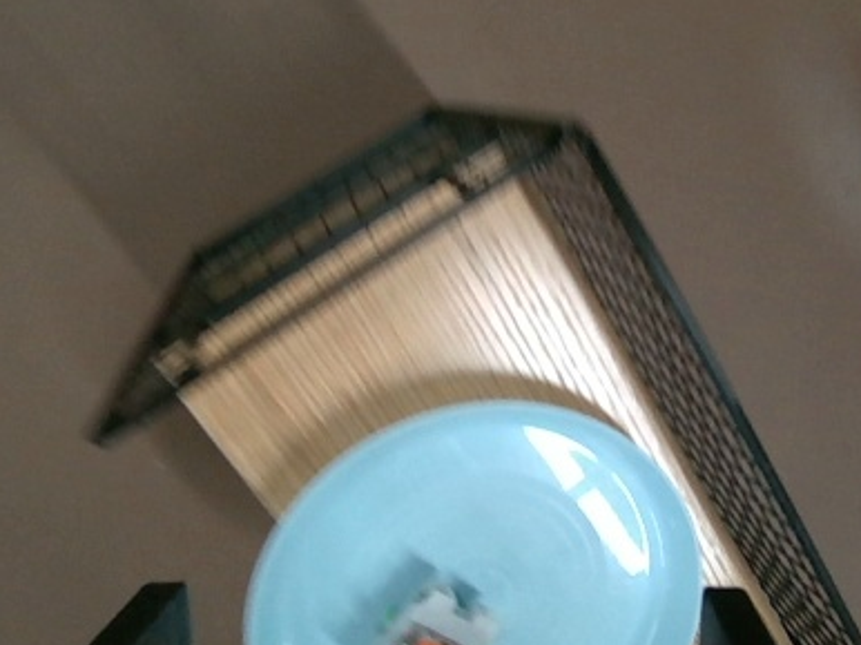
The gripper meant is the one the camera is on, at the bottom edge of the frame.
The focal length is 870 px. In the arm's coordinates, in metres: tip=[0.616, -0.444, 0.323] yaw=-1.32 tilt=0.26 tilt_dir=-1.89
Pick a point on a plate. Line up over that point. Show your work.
Plate: pixel (529, 501)
Spot straight below the gripper: (370, 372)
Error right in the image ≈ 0.059 m
Error up in the image ≈ -0.056 m
Image right, in the arm's axes = (cos(yaw), sin(yaw)) = (cos(-1.32), sin(-1.32)) = (0.248, -0.969)
Image up, in the arm's axes = (-sin(yaw), cos(yaw)) = (0.969, 0.248)
Move = error right × image right + error up × image up = 0.059 × (0.248, -0.969) + (-0.056) × (0.969, 0.248) = (-0.040, -0.071) m
New position = tip + move = (0.616, -0.444) + (-0.040, -0.071) = (0.576, -0.515) m
Length of the move = √((-0.040)² + (-0.071)²) = 0.081 m
Lined up already (within 0.02 m)? 0.081 ≥ 0.02, so no
